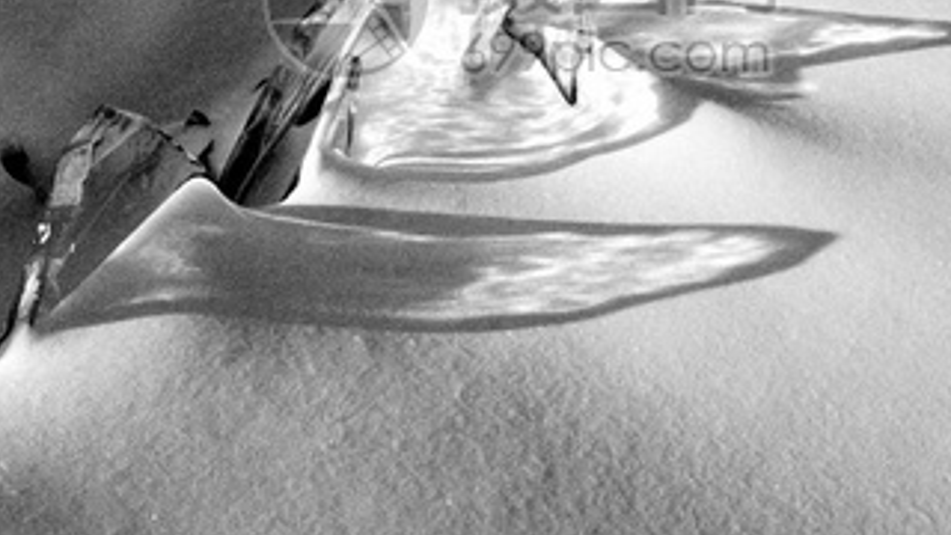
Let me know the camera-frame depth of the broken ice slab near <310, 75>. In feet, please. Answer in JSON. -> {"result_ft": 16.0}
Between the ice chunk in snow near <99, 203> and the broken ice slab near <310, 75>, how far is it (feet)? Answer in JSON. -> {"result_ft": 2.5}
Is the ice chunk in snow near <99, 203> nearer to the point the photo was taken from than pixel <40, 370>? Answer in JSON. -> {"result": false}
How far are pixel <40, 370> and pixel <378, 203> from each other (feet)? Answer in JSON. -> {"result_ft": 2.8}
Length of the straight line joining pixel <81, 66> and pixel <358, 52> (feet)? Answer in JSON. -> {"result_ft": 2.8}
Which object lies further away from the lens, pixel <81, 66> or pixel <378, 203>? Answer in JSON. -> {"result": "pixel <81, 66>"}
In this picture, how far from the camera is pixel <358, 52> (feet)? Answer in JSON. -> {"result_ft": 16.2}
